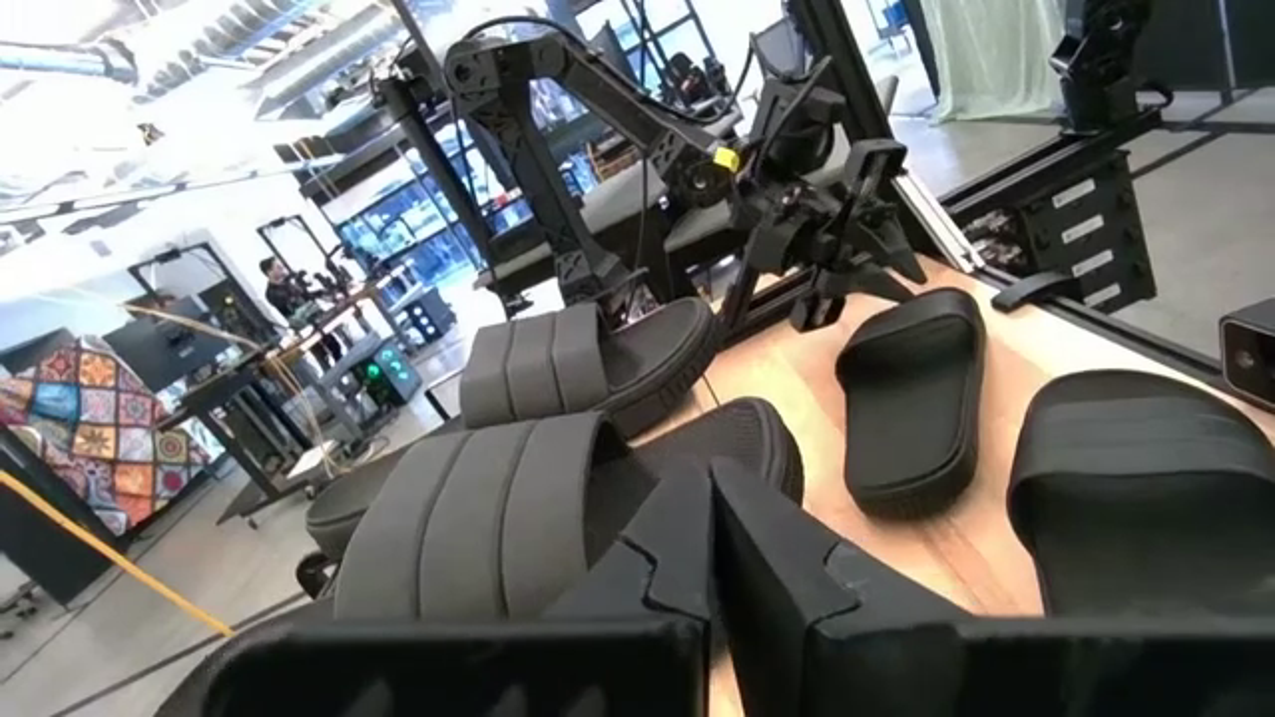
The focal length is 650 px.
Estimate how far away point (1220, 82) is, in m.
2.791
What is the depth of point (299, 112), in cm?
517.2
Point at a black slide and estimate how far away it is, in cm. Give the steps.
Pixel: (909, 361)
Edges: (847, 403), (979, 403)
Size in pixels = 979 - 847 = 132 px
Real size: about 9.1 cm
Distance = focal length * real size / size in pixels = 650 * 9.1 / 132 = 44.8 cm
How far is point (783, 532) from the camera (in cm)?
7.5
